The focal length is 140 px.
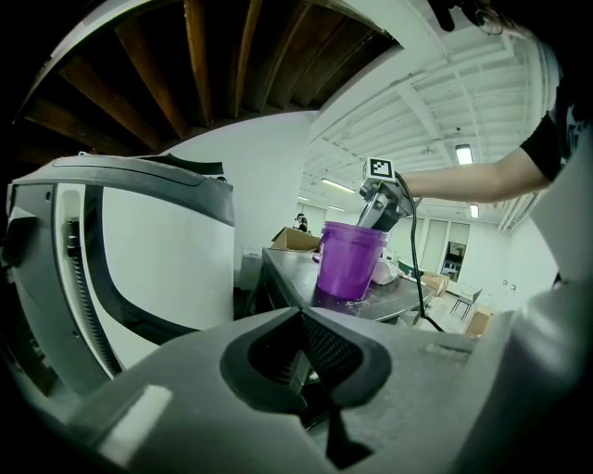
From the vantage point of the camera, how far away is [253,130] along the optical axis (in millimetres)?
1212

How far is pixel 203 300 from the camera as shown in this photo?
0.801 feet

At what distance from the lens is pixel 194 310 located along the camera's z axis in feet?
0.752

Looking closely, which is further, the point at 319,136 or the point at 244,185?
the point at 319,136

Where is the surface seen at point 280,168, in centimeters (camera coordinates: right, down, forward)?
(-19.4, -80.1, 146.2)

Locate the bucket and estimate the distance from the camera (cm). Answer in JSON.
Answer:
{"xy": [348, 263], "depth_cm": 28.4}

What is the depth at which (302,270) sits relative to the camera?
433mm

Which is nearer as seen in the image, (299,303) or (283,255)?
(299,303)

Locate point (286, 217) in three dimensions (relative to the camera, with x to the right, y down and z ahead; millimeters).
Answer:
(-129, -264, 1644)

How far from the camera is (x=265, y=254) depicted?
1.895 feet

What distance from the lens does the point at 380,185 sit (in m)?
0.272

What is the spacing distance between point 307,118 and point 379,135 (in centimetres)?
117.7

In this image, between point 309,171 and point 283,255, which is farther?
point 309,171

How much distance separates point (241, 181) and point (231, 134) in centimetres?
50.5

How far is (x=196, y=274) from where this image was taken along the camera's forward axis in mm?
231

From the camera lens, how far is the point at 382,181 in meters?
0.267

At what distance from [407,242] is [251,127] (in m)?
5.477

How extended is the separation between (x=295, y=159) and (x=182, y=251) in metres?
1.637
